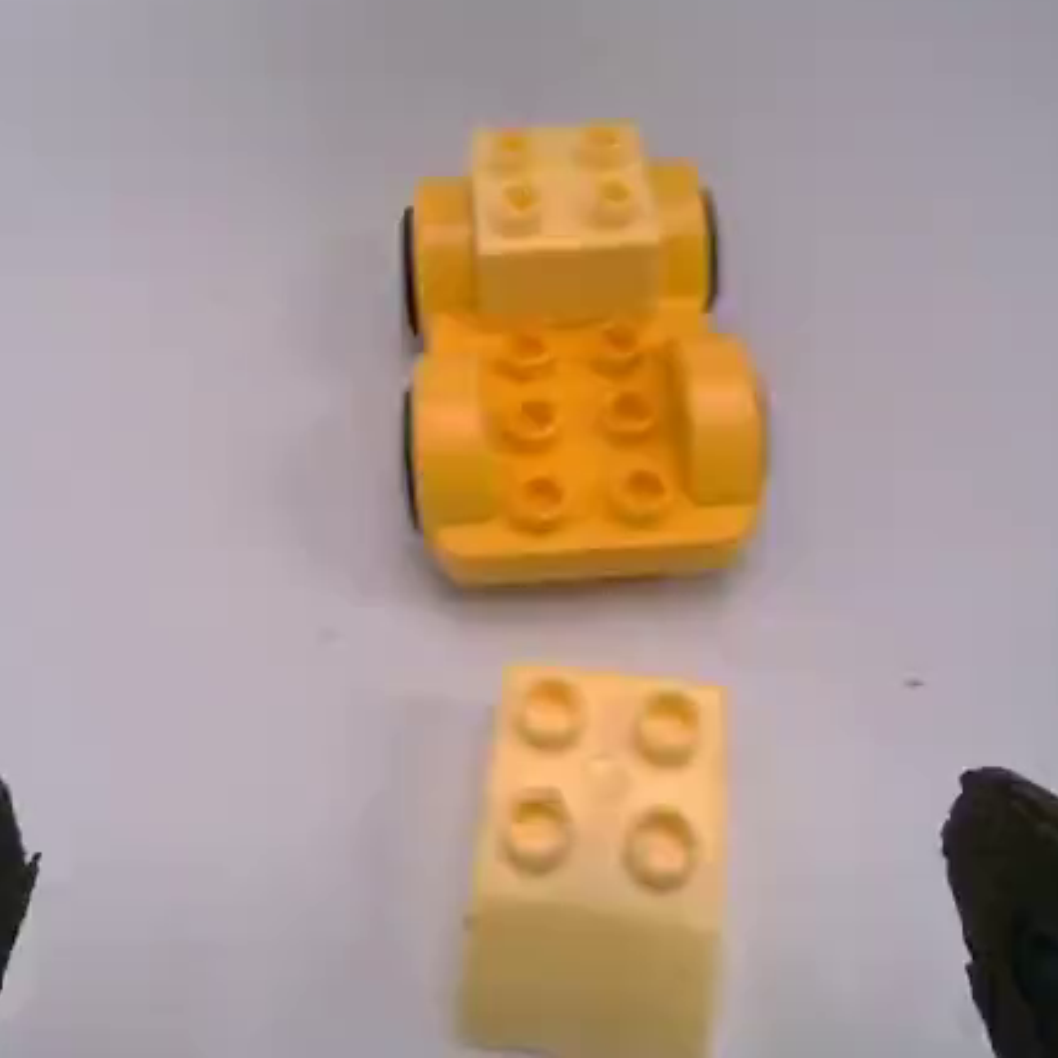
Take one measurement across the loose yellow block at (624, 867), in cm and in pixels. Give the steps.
Physical span: about 3.2 cm
Endpoints: (475, 856), (724, 875)
Span in pixels = sqrt((724 - 475)^2 + (875 - 856)^2) = 250 px
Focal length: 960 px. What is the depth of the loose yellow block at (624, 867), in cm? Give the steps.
Depth = focal length * physical span / span in pixels = 960 * 3.2 / 250 = 12.3 cm
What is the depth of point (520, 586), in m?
0.17
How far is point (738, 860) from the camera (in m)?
0.14
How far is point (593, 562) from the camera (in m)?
0.15
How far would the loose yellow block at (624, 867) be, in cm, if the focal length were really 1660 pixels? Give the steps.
Depth = focal length * physical span / span in pixels = 1660 * 3.2 / 250 = 21.2 cm
